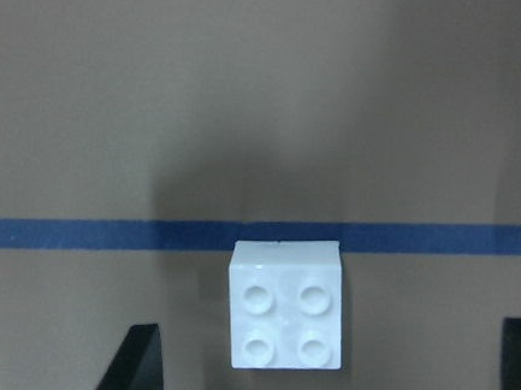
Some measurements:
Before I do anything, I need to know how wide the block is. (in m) 0.031
